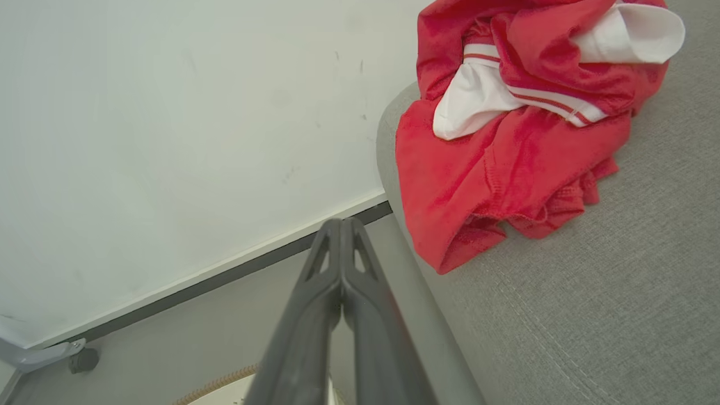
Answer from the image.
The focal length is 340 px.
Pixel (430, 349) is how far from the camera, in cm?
55 cm

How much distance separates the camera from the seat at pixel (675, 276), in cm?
18 cm

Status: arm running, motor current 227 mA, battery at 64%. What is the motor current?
The motor current is 227 mA.

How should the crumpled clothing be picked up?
Pinch a fold and lift gently.

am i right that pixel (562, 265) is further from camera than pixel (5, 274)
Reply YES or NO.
NO

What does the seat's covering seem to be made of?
It seems to be made of woven fabric.

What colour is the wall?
The wall is white.

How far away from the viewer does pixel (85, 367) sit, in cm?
80 cm

